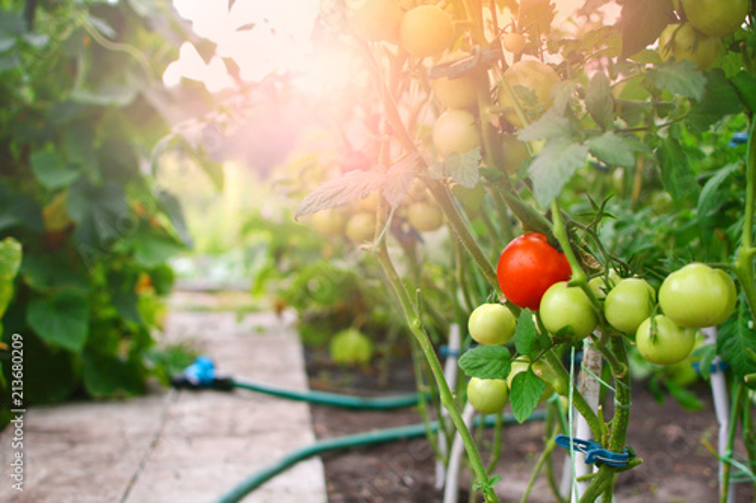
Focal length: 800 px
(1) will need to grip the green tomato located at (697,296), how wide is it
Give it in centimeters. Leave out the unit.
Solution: 5.4
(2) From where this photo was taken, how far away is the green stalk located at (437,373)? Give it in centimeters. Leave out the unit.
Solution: 72.8
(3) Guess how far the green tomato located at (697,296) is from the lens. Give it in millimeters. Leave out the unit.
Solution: 572
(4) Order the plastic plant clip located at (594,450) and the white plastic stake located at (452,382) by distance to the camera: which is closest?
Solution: plastic plant clip
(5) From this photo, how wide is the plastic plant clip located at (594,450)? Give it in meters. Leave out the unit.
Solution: 0.018
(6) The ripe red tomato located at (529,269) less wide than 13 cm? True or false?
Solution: true
